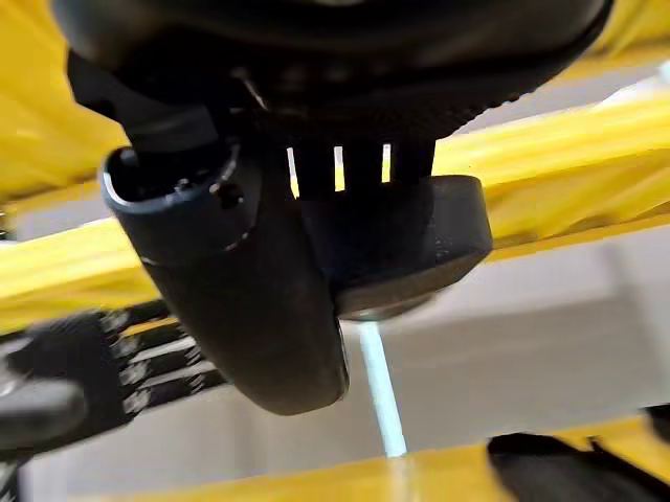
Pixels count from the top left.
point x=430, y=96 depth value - 6.1cm
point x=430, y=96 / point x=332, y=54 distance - 2.1cm
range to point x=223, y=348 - 8.1cm
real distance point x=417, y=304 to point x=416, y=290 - 9.4cm
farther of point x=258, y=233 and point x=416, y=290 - point x=416, y=290
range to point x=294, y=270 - 7.2cm
